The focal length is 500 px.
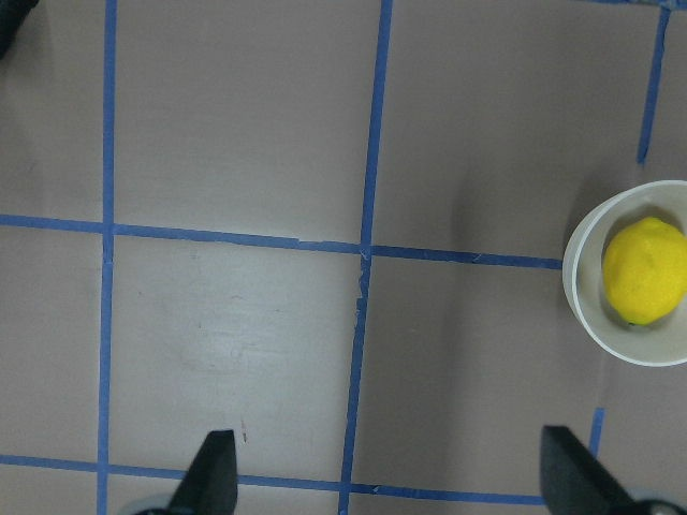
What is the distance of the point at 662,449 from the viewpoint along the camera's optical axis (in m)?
0.49

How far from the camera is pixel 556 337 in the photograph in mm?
471

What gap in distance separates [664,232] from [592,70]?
0.15 metres

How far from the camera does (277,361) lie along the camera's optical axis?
47.3 centimetres

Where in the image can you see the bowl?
(586, 313)

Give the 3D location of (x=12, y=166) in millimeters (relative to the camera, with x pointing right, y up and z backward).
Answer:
(-302, 84, -449)

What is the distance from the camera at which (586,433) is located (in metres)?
0.48

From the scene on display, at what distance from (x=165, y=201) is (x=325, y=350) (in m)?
0.20

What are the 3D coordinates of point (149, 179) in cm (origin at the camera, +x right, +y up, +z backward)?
(-17.8, 7.2, -45.0)

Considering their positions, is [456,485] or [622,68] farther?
[456,485]

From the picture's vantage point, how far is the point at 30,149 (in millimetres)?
447

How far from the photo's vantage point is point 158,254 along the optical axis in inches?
18.08

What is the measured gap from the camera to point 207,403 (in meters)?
0.48

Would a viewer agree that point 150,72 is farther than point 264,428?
No

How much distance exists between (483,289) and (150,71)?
35.8 centimetres

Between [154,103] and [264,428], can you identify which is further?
[264,428]

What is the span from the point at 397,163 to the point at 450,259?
100 mm

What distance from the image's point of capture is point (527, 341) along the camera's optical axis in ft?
1.55
